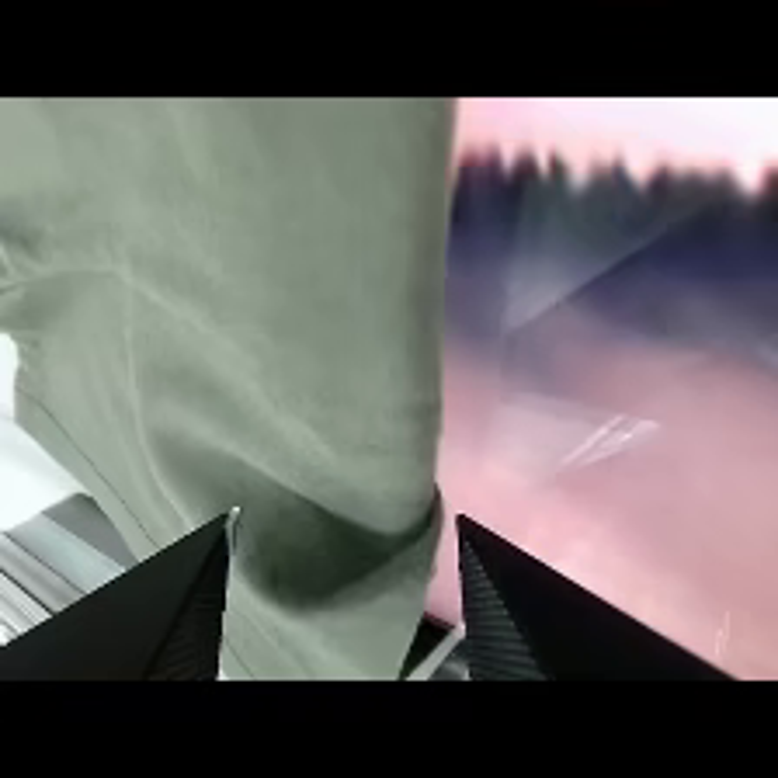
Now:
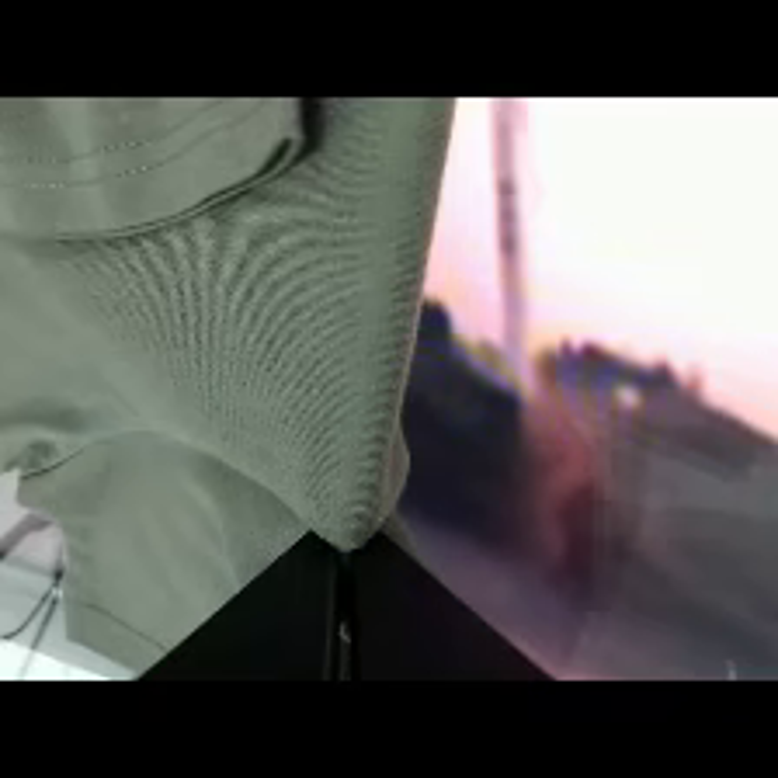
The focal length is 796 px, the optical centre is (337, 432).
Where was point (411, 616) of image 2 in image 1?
on the gripper
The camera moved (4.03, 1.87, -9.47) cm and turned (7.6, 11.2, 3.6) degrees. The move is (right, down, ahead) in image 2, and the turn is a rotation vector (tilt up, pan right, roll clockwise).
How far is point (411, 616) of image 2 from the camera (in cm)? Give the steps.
In image 1: it moves with the camera, so can't triangulate
Depth by eye ≈ 14.2 cm
